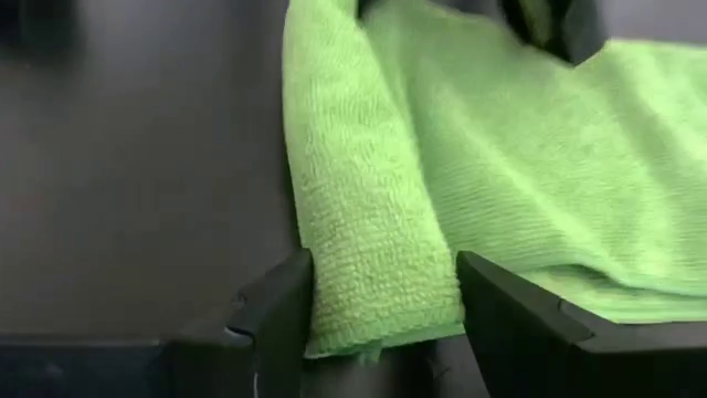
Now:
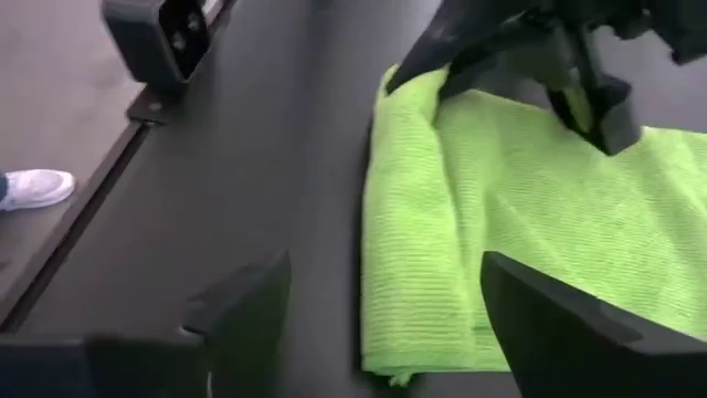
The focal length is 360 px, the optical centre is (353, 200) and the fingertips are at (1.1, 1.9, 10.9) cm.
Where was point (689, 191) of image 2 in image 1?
[659, 108]
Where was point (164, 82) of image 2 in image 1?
out of view
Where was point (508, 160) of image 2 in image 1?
[458, 85]
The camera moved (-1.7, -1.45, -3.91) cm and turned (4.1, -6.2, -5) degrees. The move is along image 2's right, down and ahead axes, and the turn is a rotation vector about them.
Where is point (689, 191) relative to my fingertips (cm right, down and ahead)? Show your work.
Match in image 1: (659, 108)
Lens distortion: small
Corrected for the turn = (659, 108) rotated by (-4.1, 6.2, 5) degrees = (735, 158)
Parallax in x = 735 - 689 = 46 px
Pixels from centre = 735 - 353 = 382 px
Depth = (focal length × move right - pixels from centre × move ahead) / parallax = (360 × (-1.7) - 382 × (-3.91)) / 46 = (-612 - (-1493.62)) / 46 = 881.62 / 46 = 19.2 cm
Right of the camera ≈ 18.2 cm
Down from the camera ≈ -0.5 cm
From the fingertips = (right, down, depth) - fingertips = (18.2, -0.5, 19.2) - (1.1, 1.9, 10.9) = (17.1, -2.4, 8.3) cm
Between the fingers? no
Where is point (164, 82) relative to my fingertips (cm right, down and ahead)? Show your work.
Match in image 1: out of view, so can't triangulate
Estimated depth ≈ 19.6 cm
Right of the camera = (x - centre x) × depth / focal length = (164 - 353) × 19.6 / 360 = -10.3 cm
Down from the camera = (y - centre y) × depth / focal length = (82 - 200) × 19.6 / 360 = -6.4 cm
From the fingertips = (right, down, depth) - fingertips = (-10.3, -6.4, 19.6) - (1.1, 1.9, 10.9) = (-11.4, -8.3, 8.7) cm
Between the fingers? no
